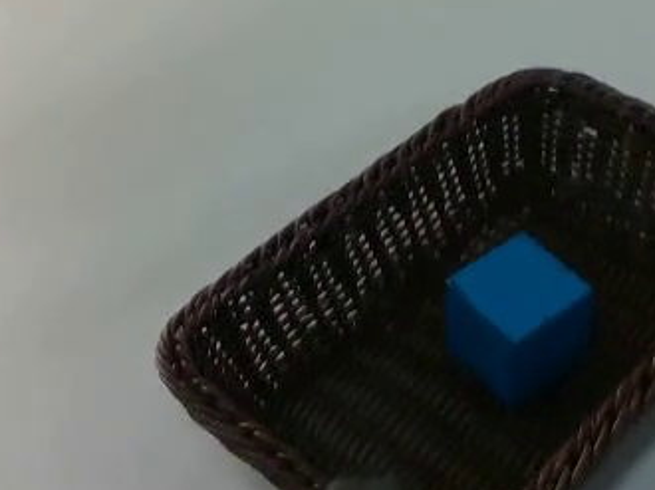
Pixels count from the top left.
The actual distance between point (x=28, y=346) and point (x=46, y=165) is close to 5.9 inches.
Measured from the camera, point (x=465, y=68) is 31.0 inches away.
From the viewpoint of this photo, point (x=46, y=165) is 29.5 inches away.
Taking depth into account, point (x=642, y=320) and point (x=570, y=241) are 2.6 inches apart.
Seen from the camera, point (x=570, y=241) lies at a depth of 25.7 inches.
The distance separating point (x=384, y=419) and point (x=104, y=250) is roughly 8.2 inches.
